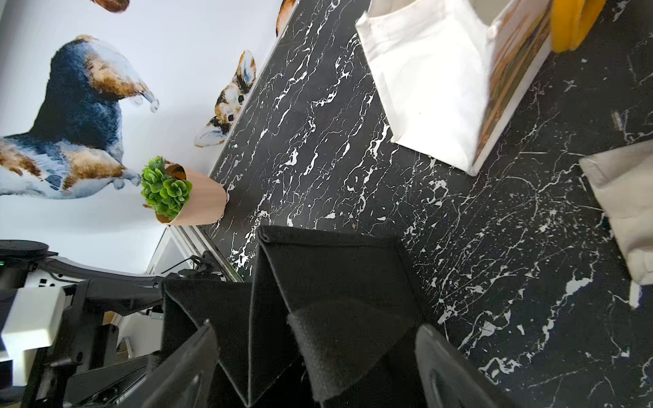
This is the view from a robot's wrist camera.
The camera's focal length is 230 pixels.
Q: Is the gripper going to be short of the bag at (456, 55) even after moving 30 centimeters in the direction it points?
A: no
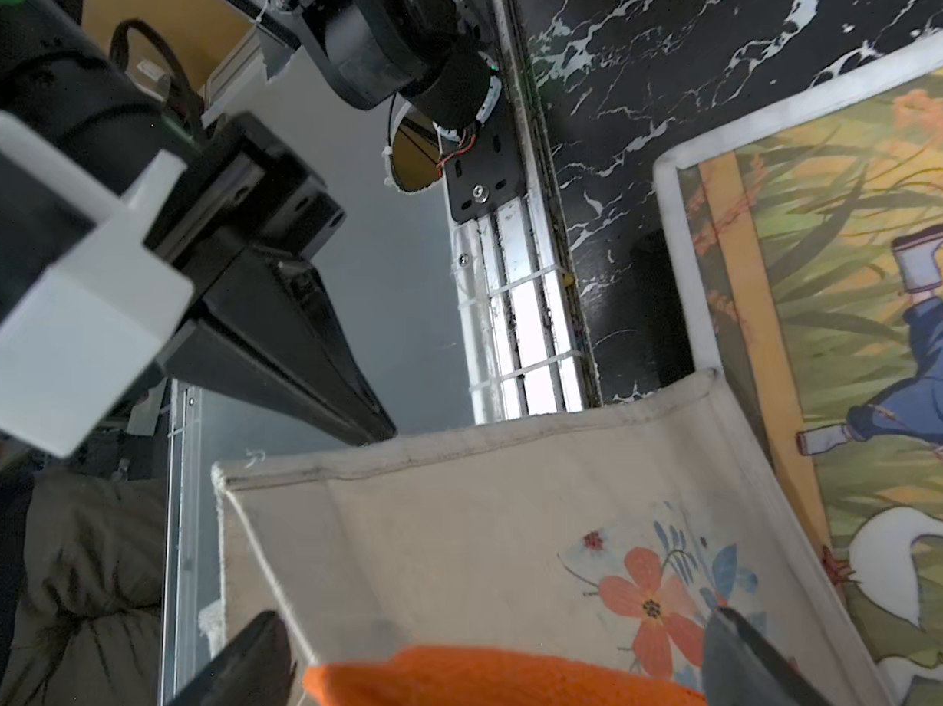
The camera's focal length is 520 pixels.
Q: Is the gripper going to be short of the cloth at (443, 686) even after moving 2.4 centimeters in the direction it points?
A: no
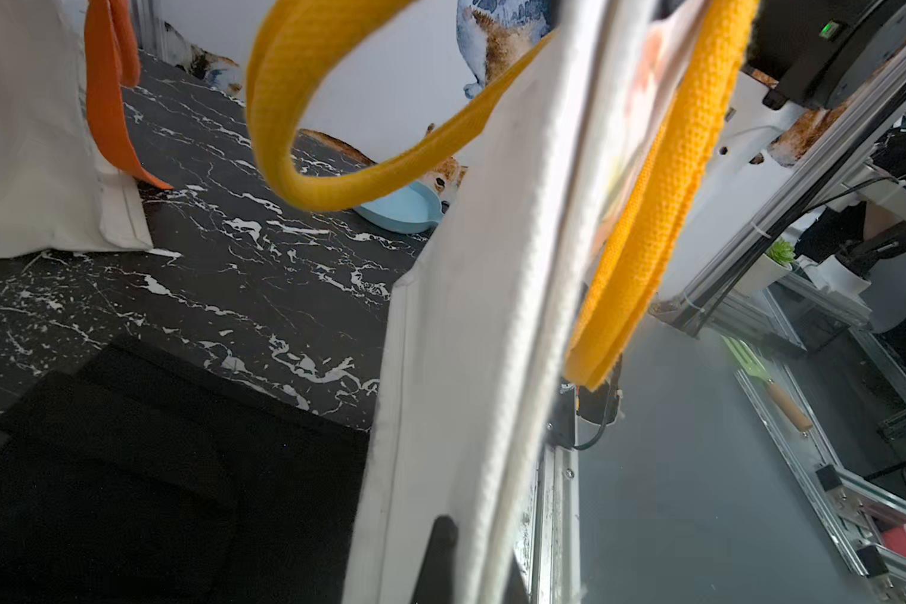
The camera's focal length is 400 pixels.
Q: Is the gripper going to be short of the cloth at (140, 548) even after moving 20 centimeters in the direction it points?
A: no
